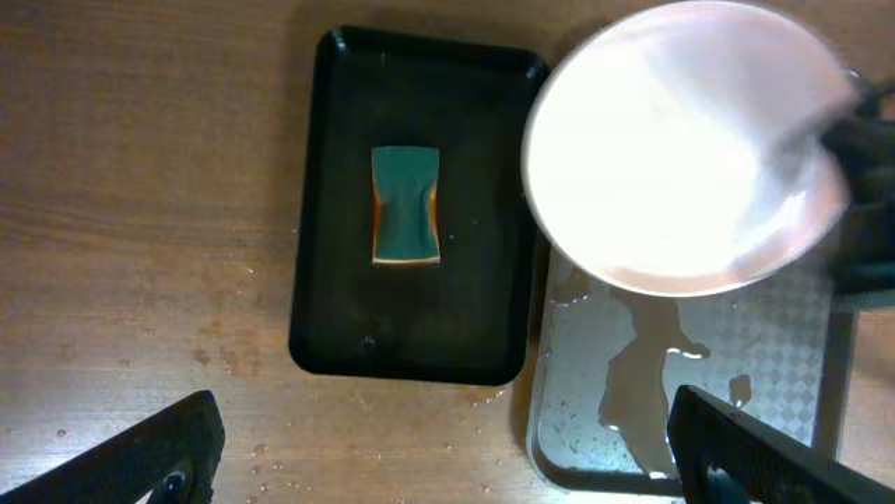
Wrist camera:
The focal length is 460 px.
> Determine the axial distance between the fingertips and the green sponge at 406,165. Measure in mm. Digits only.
290
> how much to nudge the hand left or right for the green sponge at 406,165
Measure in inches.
1.4 left
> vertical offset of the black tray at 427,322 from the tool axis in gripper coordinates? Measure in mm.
158 down
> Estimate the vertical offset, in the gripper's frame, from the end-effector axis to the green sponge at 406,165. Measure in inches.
1.1 down
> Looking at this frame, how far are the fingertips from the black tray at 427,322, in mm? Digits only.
305
